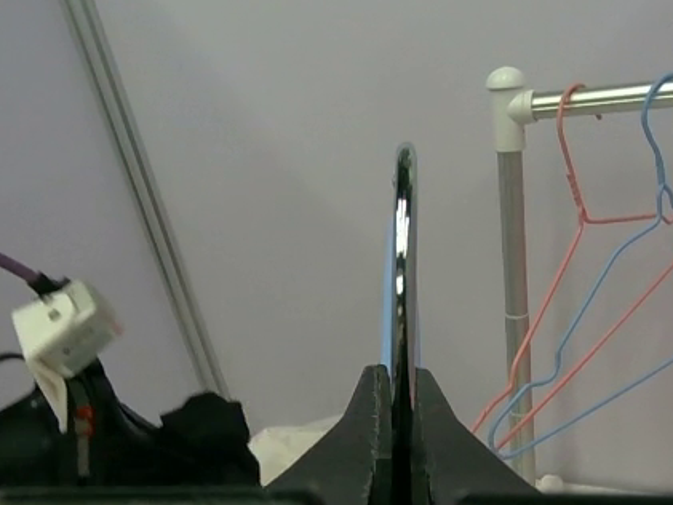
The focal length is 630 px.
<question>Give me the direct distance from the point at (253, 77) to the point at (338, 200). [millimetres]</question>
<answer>Estimated: 192 mm.</answer>
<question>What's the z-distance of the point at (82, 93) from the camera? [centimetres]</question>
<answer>I'd say 95.4 cm.</answer>
